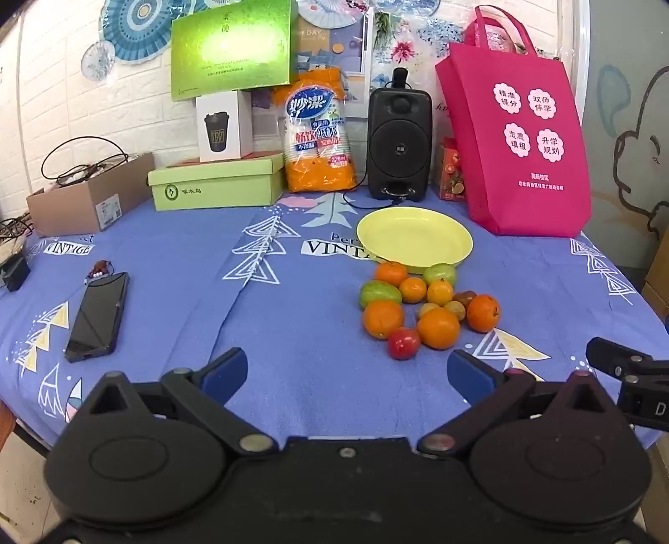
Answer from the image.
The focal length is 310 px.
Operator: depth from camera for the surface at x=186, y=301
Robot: The depth is 360 millimeters.
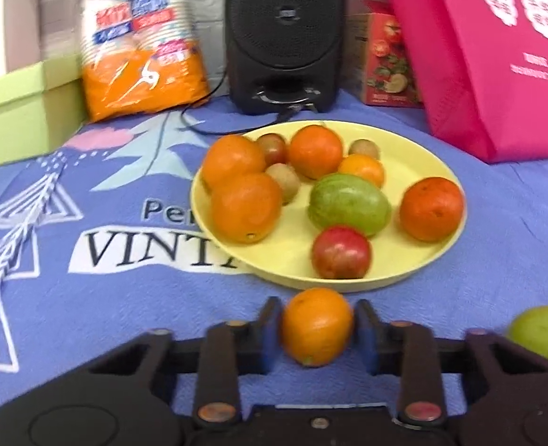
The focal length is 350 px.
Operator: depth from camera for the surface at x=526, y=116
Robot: The depth is 282 millimeters.
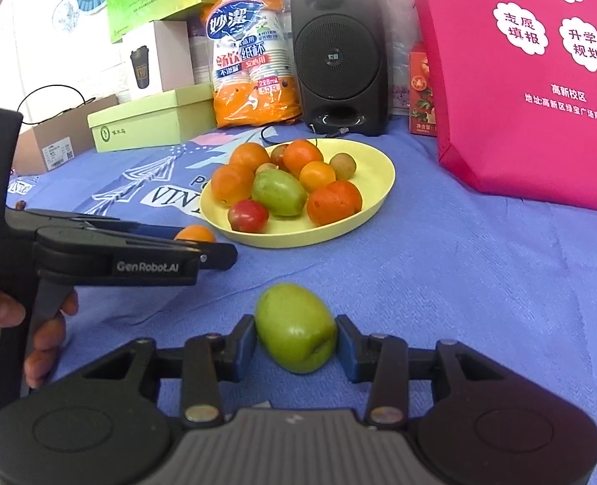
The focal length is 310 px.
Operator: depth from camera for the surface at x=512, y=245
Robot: The depth is 198 millimeters.
